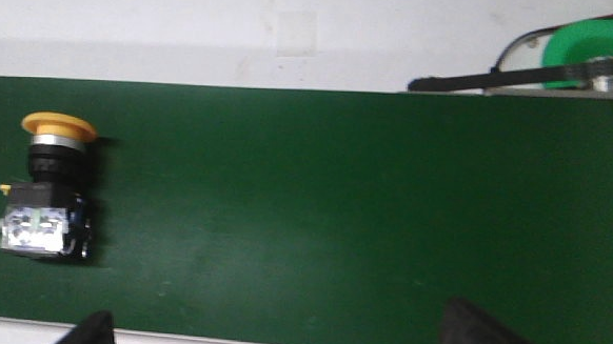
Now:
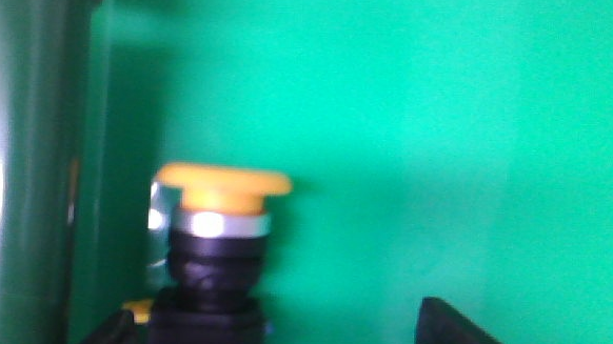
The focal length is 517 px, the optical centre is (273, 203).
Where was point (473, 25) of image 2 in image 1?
out of view
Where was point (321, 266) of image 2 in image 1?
out of view
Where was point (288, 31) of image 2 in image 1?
out of view
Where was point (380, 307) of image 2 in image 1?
out of view
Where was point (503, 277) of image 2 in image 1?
out of view
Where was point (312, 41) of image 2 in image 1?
out of view
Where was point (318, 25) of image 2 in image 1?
out of view
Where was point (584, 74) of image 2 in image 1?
out of view
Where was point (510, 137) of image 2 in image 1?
out of view
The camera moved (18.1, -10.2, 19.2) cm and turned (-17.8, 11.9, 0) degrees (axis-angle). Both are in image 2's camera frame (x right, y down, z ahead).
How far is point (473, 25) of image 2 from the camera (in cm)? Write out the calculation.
In image 1: out of view, so can't triangulate
Depth by eye ≈ 18.3 cm
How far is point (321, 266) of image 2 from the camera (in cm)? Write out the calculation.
In image 1: out of view, so can't triangulate
Depth by eye ≈ 17.8 cm
